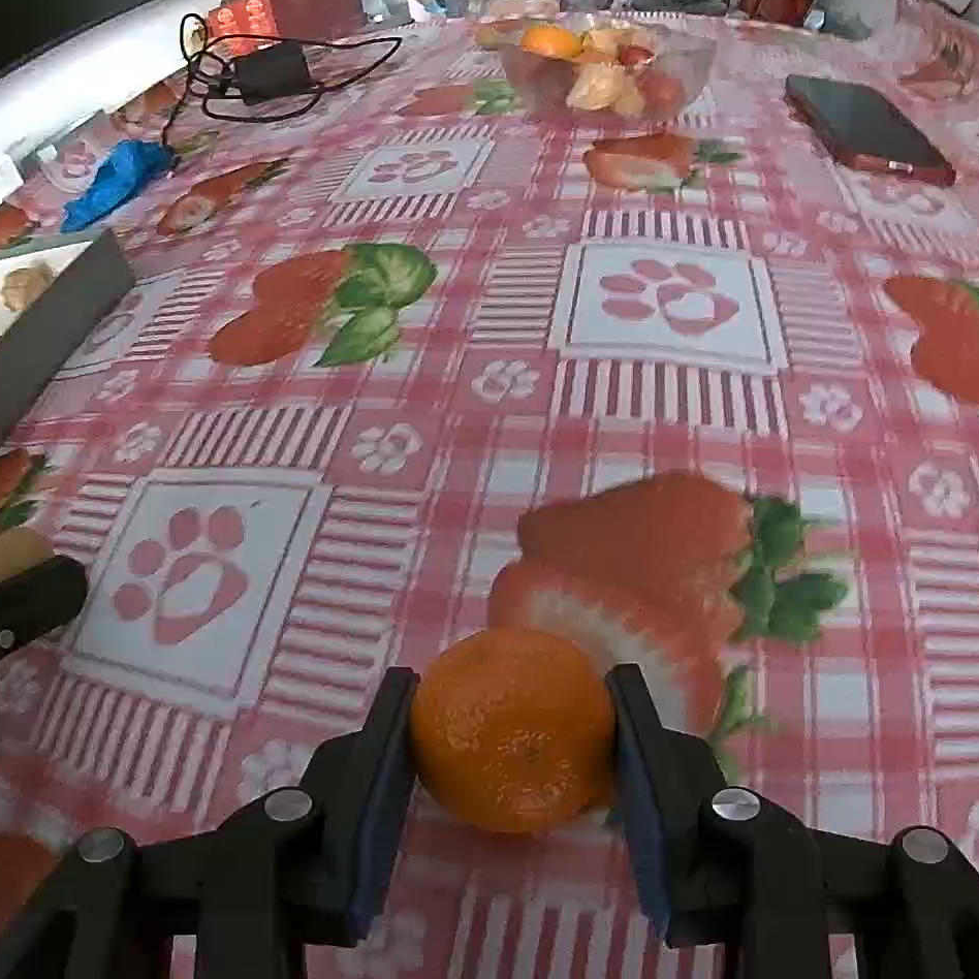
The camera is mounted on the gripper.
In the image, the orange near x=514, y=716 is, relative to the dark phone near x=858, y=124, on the left.
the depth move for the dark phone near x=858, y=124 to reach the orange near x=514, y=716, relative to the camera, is closer
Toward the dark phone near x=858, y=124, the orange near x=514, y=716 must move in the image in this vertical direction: up.
